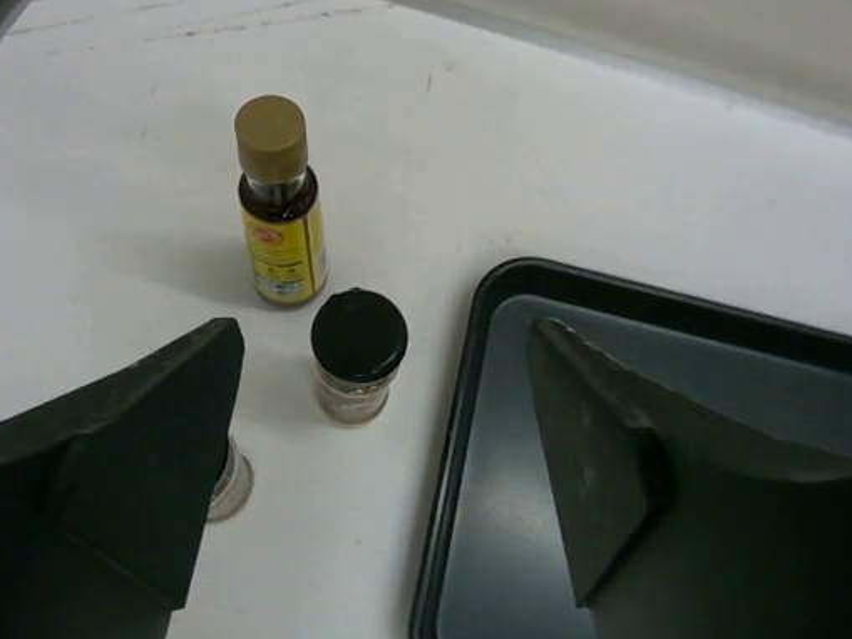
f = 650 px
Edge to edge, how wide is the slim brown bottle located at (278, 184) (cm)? 3.5 centimetres
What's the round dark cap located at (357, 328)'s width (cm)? 4.0 centimetres
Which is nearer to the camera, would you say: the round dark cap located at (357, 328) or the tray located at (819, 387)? The round dark cap
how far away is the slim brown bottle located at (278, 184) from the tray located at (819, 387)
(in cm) 35.1 centimetres
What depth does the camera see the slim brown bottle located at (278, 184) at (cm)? 27.7 centimetres
